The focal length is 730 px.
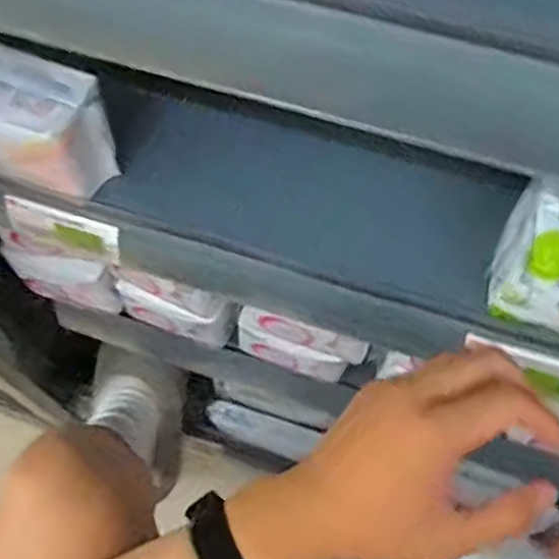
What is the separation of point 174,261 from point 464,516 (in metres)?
0.29

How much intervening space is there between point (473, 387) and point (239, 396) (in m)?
0.52

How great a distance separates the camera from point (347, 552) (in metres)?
0.38

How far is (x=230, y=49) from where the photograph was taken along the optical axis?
1.384 ft

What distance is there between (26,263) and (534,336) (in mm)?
460

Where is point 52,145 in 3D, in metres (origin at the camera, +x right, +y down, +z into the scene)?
(-0.140, -0.083, 0.448)

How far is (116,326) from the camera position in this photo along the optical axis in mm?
829

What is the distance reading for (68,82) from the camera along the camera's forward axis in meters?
0.45

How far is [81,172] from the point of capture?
19.59 inches

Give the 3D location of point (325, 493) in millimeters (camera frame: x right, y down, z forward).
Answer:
(23, 109, 375)

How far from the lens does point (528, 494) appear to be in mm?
376

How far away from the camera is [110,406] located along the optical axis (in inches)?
33.91

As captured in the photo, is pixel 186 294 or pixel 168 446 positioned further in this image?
pixel 168 446

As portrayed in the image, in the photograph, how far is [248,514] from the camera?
1.266 feet

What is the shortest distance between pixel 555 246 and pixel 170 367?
566mm

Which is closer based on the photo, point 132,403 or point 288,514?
point 288,514

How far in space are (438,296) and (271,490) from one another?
186mm

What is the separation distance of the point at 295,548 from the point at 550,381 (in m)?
0.22

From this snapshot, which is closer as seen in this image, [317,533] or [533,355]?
[317,533]

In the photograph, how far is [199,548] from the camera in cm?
38.8

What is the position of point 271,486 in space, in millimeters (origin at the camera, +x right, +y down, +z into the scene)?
(-5, 111, 395)

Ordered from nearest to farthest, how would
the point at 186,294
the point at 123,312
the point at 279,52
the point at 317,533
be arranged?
the point at 317,533
the point at 279,52
the point at 186,294
the point at 123,312

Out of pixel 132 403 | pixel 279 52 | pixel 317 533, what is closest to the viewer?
pixel 317 533
